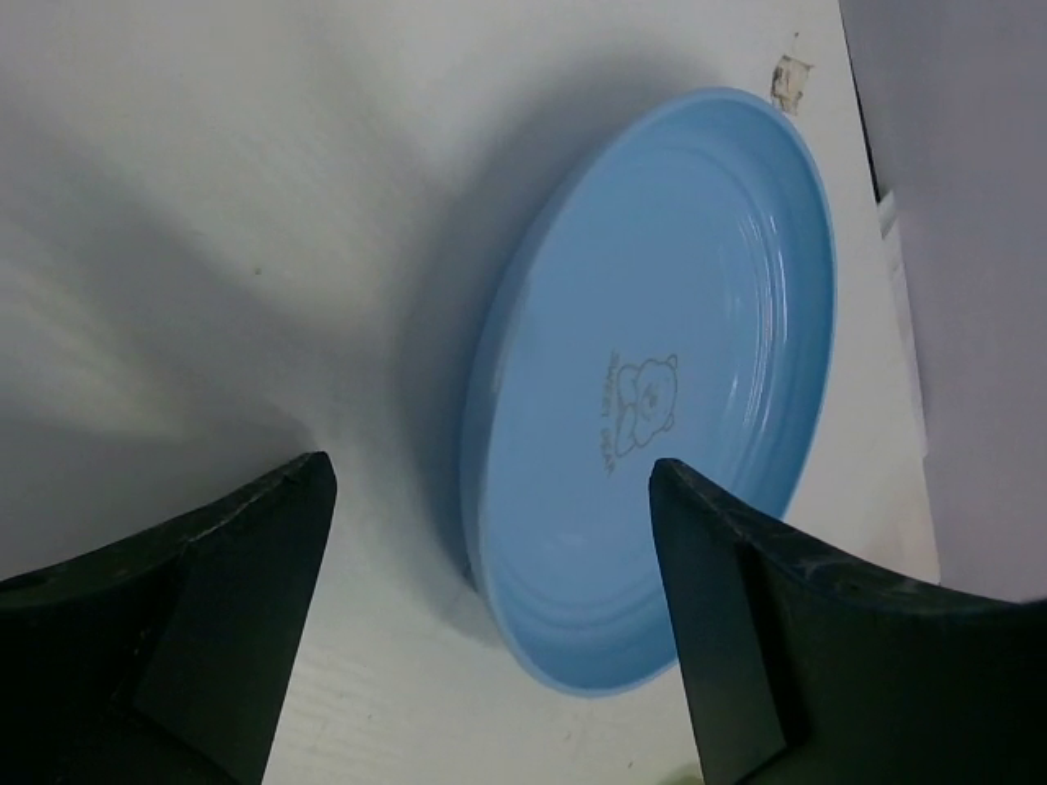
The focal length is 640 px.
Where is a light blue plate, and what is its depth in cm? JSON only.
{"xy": [660, 322], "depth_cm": 22.5}
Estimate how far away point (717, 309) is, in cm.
24.6
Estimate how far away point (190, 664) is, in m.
0.087
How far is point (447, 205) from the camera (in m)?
0.160
